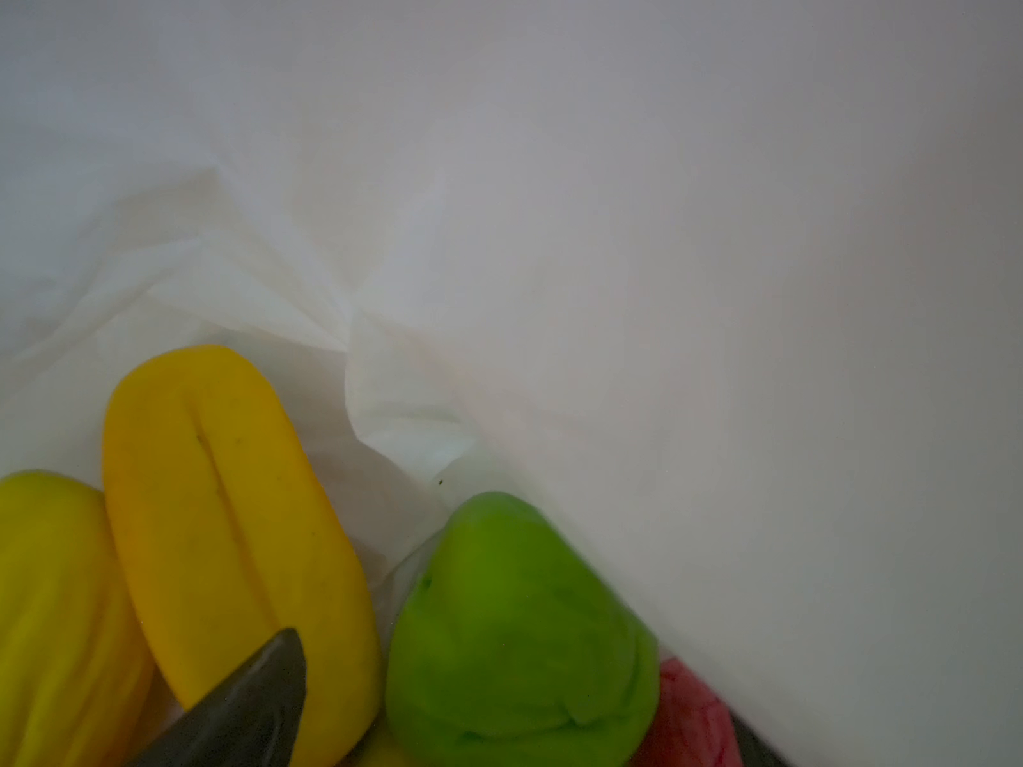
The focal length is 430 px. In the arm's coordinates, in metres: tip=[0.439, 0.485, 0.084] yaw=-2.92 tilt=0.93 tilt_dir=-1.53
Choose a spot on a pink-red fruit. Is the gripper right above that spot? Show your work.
Pink-red fruit: pixel (683, 716)
Going straight down, the gripper lands at: (501, 650)
Gap right in the picture ≈ 0.057 m
Gap up in the picture ≈ -0.018 m
Picture right, in the arm's axes = (cos(yaw), sin(yaw)) = (cos(-2.92), sin(-2.92)) = (-0.976, -0.220)
Picture up, in the arm's axes = (-sin(yaw), cos(yaw)) = (0.220, -0.976)
Move = gap right × picture right + gap up × picture up = 0.057 × (-0.976, -0.220) + (-0.018) × (0.220, -0.976) = (-0.060, 0.005) m
Target = tip + move = (0.439, 0.485) + (-0.060, 0.005) = (0.379, 0.490) m
Length of the move = √((-0.060)² + 0.005²) = 0.060 m
Lined up (within 0.02 m)? 0.060 ≥ 0.02, so no
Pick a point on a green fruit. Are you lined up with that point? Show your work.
Green fruit: pixel (511, 636)
Going straight down, the gripper lands at: (501, 650)
Gap right in the picture ≈ 0.003 m
Gap up in the picture ≈ 0.002 m
Picture right, in the arm's axes = (cos(yaw), sin(yaw)) = (cos(-2.92), sin(-2.92)) = (-0.976, -0.220)
Picture up, in the arm's axes = (-sin(yaw), cos(yaw)) = (0.220, -0.976)
Move = gap right × picture right + gap up × picture up = 0.003 × (-0.976, -0.220) + 0.002 × (0.220, -0.976) = (-0.002, -0.003) m
Target = tip + move = (0.439, 0.485) + (-0.002, -0.003) = (0.437, 0.482) m
Length of the move = √((-0.002)² + (-0.003)²) = 0.004 m
Lined up (within 0.02 m)? 0.004 < 0.02, so yes
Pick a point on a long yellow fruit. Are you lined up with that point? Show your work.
Long yellow fruit: pixel (226, 518)
Going straight down, the gripper lands at: (501, 650)
Gap right in the picture ≈ -0.071 m
Gap up in the picture ≈ 0.029 m
Picture right, in the arm's axes = (cos(yaw), sin(yaw)) = (cos(-2.92), sin(-2.92)) = (-0.976, -0.220)
Picture up, in the arm's axes = (-sin(yaw), cos(yaw)) = (0.220, -0.976)
Move = gap right × picture right + gap up × picture up = -0.071 × (-0.976, -0.220) + 0.029 × (0.220, -0.976) = (0.076, -0.013) m
Target = tip + move = (0.439, 0.485) + (0.076, -0.013) = (0.515, 0.472) m
Length of the move = √(0.076² + (-0.013)²) = 0.077 m
Lined up (within 0.02 m)? 0.077 ≥ 0.02, so no
